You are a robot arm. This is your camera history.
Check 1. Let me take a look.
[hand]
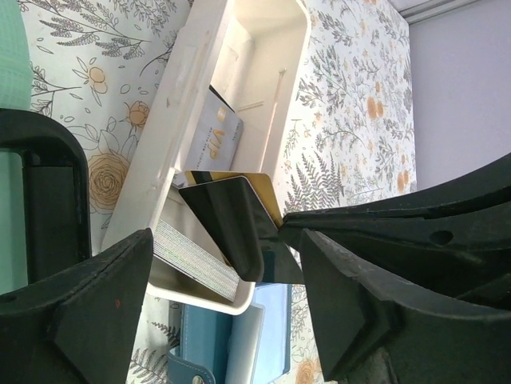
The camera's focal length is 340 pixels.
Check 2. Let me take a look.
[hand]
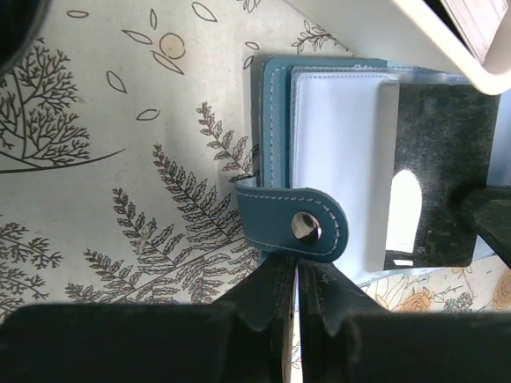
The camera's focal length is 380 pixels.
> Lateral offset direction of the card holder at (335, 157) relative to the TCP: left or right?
Right.
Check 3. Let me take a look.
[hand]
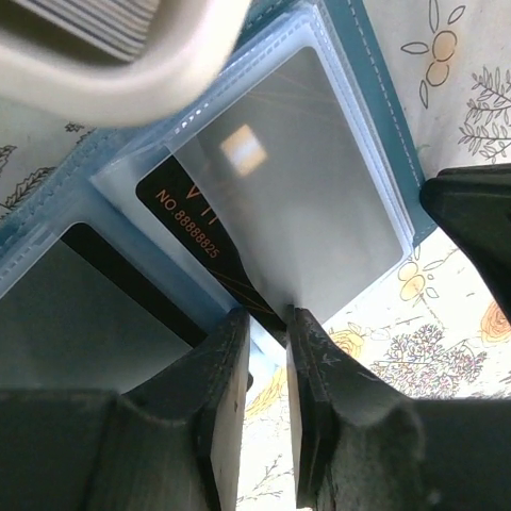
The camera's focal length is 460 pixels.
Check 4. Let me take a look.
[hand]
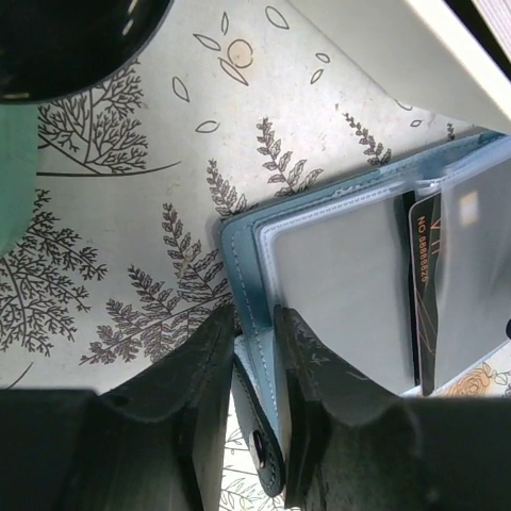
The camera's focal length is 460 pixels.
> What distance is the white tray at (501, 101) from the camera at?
8.8 cm.
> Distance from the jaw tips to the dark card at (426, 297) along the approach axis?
1.7 cm.
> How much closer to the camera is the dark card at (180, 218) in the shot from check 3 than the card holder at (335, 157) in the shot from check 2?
3.3 cm.
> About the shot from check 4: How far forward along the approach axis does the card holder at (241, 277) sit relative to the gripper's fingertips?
0.8 cm.
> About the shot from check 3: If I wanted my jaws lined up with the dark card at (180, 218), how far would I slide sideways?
Left by 2.2 cm.
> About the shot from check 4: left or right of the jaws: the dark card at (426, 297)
Right.
